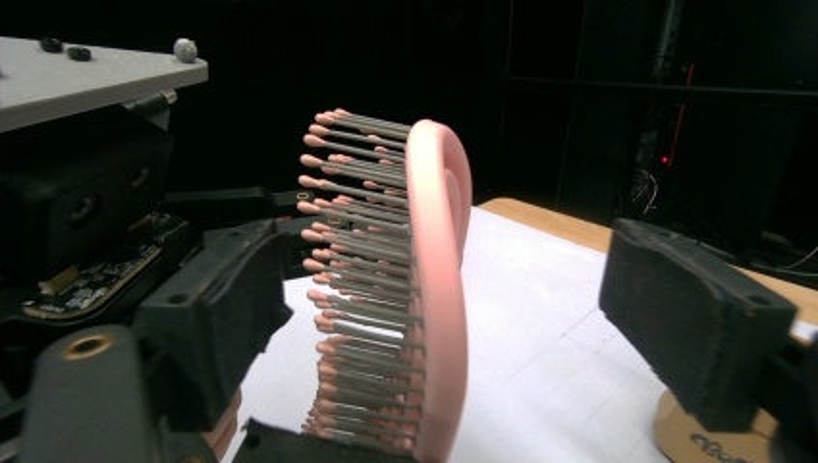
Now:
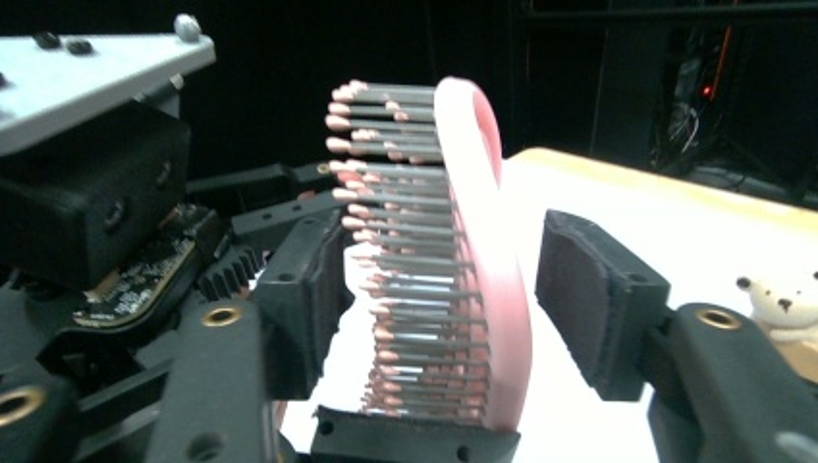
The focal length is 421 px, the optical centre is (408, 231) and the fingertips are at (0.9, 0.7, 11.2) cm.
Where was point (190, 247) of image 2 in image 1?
[155, 253]
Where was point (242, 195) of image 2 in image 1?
[218, 212]
